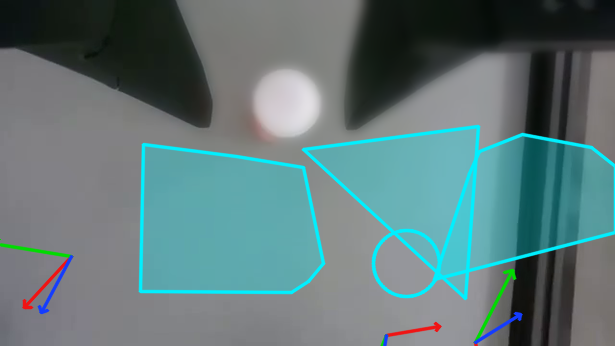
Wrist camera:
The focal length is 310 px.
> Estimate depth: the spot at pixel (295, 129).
13.2 centimeters.
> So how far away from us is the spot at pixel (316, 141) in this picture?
19.1 centimeters.
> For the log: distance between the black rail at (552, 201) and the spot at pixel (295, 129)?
18.7 centimeters.
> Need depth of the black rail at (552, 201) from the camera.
20.5 centimeters.
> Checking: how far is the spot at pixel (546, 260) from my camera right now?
20.3 centimeters.
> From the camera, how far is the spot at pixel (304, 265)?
19.0 centimeters.
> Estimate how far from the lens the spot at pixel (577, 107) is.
21.0 centimeters.
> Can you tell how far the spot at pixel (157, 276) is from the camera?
17.5 centimeters.
